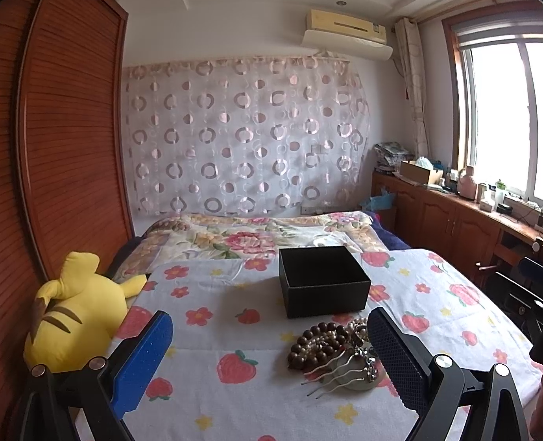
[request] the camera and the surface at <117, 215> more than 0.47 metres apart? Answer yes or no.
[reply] yes
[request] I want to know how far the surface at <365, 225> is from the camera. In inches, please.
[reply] 55.0 inches
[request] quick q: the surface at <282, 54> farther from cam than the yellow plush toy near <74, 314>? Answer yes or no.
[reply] yes
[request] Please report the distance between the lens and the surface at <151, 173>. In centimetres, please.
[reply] 203.3 centimetres
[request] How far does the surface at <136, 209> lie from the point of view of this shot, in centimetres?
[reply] 210.5 centimetres
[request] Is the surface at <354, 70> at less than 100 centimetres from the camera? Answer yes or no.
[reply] no
